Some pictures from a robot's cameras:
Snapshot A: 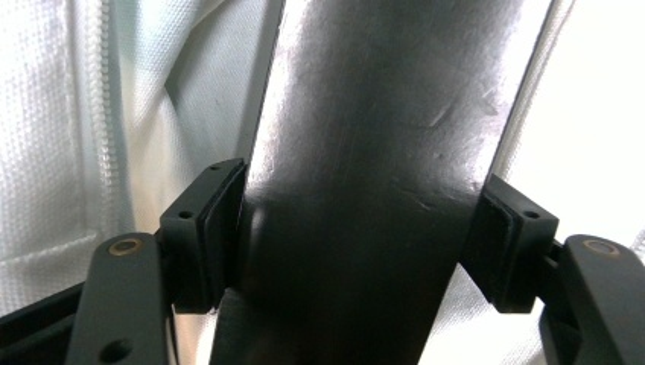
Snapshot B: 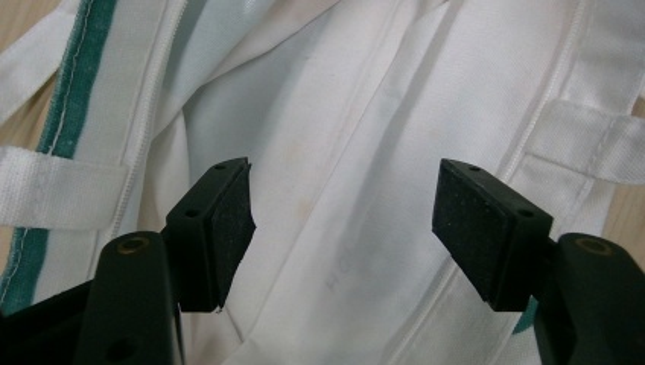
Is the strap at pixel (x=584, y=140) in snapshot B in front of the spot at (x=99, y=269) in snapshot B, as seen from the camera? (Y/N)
N
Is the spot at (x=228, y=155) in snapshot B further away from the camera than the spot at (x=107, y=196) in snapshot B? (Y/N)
Y
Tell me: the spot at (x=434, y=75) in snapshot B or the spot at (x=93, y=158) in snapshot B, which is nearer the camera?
the spot at (x=93, y=158) in snapshot B
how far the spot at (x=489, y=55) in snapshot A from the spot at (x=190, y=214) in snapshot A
6.4 cm
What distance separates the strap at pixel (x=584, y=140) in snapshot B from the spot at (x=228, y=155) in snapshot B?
16.5 cm
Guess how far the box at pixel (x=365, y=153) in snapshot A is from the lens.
6.4 cm
